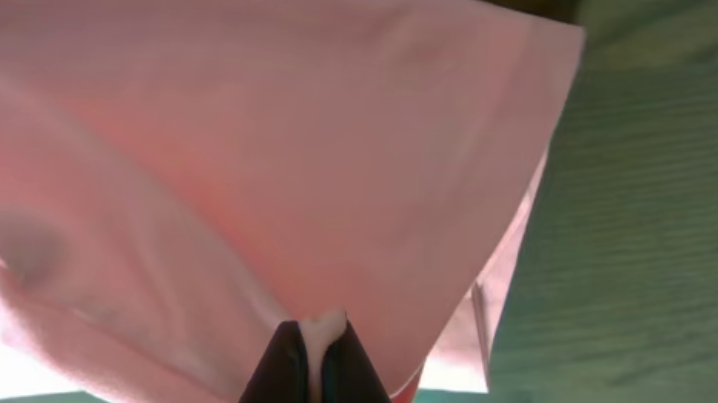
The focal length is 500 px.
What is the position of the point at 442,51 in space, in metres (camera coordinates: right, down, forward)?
(0.031, -0.056, 0.186)

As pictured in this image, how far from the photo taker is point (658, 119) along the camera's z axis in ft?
0.677

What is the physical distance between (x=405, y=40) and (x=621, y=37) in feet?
0.260

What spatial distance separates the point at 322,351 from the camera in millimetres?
82

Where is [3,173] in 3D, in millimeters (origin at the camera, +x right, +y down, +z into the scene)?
(-147, -12, 193)

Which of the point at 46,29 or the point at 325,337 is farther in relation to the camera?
the point at 46,29

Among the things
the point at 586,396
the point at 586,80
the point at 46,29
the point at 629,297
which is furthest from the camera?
the point at 586,396

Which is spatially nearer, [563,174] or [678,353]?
[563,174]

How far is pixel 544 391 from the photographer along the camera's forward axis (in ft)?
0.951

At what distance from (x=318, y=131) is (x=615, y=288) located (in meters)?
0.165

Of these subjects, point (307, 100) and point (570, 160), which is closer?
point (307, 100)

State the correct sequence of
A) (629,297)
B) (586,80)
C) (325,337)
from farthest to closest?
(629,297) > (586,80) > (325,337)

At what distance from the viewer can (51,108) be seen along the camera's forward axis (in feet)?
0.607

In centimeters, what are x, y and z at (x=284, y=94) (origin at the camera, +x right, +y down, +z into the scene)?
(-2.9, -4.1, 19.0)

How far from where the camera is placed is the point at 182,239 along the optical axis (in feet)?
0.669

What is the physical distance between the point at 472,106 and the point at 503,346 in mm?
138

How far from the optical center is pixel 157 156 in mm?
195

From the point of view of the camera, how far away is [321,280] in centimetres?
21.3

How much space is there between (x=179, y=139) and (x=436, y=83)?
0.103m

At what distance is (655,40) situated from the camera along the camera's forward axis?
19.0cm

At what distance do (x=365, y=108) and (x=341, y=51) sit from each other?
2.4 cm

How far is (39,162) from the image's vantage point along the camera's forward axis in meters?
0.192

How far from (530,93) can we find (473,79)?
23 millimetres
